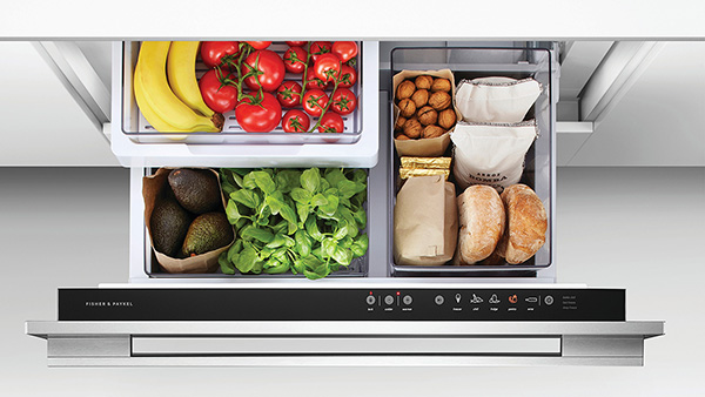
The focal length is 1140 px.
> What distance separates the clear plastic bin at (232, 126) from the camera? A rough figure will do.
~6ft
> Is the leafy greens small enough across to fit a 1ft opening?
yes
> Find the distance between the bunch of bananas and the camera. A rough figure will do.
~6ft
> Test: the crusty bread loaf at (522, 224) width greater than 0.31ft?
no
